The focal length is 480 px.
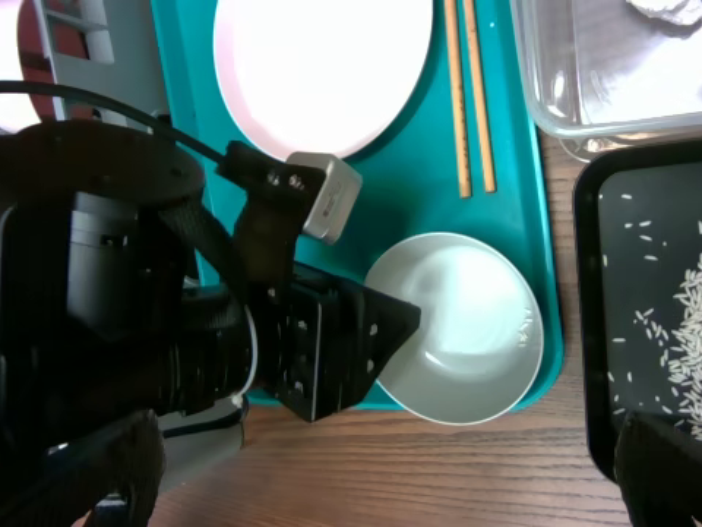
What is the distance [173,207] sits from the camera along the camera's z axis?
0.16 metres

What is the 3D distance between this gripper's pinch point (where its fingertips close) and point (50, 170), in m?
0.12

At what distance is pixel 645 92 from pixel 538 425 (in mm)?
215

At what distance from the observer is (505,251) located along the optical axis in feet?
1.00

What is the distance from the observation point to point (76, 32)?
384mm

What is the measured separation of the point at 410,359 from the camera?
334 mm

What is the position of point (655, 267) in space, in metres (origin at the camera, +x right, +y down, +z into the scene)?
(0.176, 0.002, 0.259)

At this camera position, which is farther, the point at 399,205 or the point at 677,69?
the point at 399,205

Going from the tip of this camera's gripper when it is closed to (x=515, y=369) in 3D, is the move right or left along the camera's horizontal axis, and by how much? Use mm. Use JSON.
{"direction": "right", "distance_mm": 98}

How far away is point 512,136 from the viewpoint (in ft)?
0.96

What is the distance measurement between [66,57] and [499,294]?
0.36 m

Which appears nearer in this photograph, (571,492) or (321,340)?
(321,340)

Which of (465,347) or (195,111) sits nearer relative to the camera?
(465,347)

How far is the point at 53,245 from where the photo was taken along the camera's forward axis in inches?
5.72

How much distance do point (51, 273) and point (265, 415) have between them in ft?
1.06

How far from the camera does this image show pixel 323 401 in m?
0.23

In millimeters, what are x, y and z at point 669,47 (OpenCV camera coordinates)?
(172, -117, 241)

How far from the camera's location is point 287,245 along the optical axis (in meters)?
0.24

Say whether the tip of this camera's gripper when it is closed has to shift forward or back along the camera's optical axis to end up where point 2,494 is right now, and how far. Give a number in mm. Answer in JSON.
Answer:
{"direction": "back", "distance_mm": 30}

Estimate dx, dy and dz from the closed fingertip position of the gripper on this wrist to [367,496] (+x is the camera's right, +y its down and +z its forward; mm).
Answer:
(7, 159, 298)

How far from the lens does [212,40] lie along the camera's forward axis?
41.0 cm

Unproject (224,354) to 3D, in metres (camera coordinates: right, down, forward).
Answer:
(-0.056, 0.041, 0.218)

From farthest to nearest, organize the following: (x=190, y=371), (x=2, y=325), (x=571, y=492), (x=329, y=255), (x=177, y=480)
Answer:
(x=177, y=480), (x=329, y=255), (x=571, y=492), (x=190, y=371), (x=2, y=325)

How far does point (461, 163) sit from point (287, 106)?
150 millimetres

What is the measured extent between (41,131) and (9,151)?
1.4 cm

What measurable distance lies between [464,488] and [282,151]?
287 mm

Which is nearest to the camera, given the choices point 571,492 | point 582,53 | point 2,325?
point 2,325
